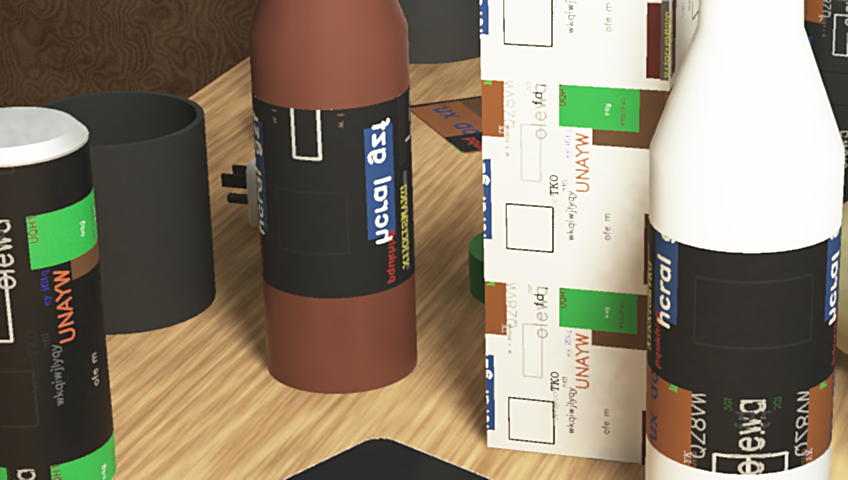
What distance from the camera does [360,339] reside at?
0.83 metres

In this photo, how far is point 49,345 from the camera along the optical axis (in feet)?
2.40

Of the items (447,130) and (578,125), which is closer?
(578,125)

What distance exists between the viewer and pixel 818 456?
0.69 metres

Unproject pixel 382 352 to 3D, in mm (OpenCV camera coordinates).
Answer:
(-16, 43, 840)

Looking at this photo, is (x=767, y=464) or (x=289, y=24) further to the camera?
(x=289, y=24)

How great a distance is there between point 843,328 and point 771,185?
191mm

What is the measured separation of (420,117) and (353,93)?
36.2 cm

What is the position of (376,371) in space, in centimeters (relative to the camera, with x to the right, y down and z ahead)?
(-1.8, 5.1, 84.1)

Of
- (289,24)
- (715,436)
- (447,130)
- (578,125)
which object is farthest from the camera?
(447,130)

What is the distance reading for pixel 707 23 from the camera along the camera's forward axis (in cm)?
65.4

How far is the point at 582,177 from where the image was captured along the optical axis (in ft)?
2.45

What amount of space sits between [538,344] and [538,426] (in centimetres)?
3.2

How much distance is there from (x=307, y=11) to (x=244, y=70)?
466 mm

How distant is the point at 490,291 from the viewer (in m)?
0.77

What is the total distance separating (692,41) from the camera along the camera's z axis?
0.66 m

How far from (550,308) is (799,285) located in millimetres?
125

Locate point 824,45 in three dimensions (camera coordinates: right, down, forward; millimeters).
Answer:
(161, -78, 878)

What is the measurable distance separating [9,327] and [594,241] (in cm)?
20.1

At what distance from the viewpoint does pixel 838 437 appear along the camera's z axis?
795 mm

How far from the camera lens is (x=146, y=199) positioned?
34.76 inches

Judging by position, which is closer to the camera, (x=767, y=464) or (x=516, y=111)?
(x=767, y=464)

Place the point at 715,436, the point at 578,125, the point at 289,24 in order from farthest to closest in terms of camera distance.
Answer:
1. the point at 289,24
2. the point at 578,125
3. the point at 715,436
